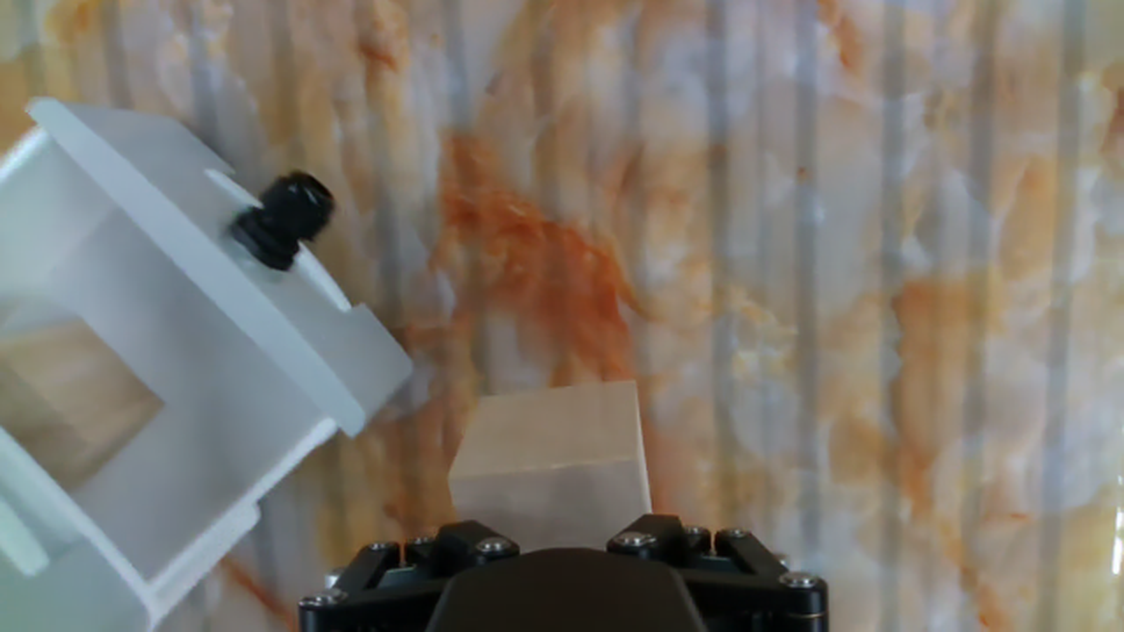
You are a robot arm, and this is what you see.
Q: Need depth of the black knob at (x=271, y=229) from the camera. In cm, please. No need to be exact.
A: 31 centimeters
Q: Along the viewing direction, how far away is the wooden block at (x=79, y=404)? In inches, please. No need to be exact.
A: 14 inches
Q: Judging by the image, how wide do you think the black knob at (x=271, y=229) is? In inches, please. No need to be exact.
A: 1 inch
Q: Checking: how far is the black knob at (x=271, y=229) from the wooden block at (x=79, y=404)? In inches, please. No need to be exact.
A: 5 inches
